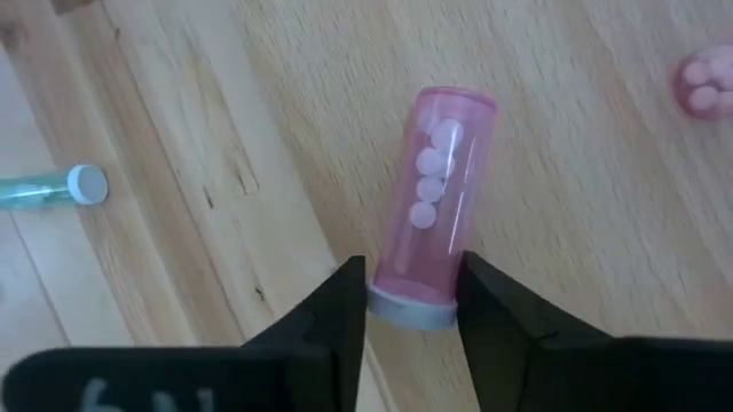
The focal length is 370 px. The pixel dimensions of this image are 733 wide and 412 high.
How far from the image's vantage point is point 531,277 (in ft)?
0.390

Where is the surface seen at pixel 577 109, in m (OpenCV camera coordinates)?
(0.064, -0.031, 0.115)

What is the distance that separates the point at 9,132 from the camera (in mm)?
260

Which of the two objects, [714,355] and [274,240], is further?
[274,240]

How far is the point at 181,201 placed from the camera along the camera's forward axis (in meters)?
0.264

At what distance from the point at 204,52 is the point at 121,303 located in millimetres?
191

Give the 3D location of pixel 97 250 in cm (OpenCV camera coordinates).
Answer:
(-19.8, 3.0, 26.6)

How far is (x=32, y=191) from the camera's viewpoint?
248mm

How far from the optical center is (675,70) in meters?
0.114

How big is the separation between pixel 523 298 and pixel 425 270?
0.091ft

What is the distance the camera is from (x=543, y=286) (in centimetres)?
11.9

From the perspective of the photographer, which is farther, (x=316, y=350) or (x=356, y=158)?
(x=356, y=158)

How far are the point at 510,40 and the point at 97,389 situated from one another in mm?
125

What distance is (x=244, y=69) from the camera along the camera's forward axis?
25.8 centimetres

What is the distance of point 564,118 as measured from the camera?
0.115m

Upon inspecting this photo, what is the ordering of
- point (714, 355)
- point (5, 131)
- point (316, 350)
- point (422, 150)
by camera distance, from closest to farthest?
point (714, 355)
point (316, 350)
point (422, 150)
point (5, 131)

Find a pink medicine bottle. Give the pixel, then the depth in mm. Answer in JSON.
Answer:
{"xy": [434, 220], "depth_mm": 97}

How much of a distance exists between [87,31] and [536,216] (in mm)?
312
